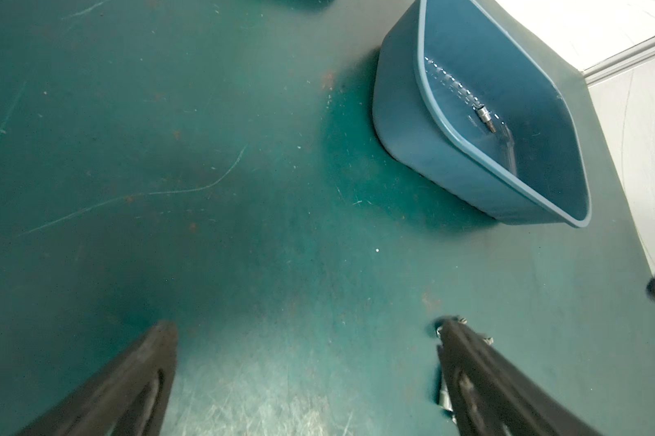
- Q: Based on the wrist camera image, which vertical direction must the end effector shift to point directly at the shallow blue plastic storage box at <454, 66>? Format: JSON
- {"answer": "up"}
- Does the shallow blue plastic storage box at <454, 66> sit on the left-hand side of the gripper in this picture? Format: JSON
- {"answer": false}
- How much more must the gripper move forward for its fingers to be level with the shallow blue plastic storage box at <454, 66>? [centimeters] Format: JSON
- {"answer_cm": 25.8}
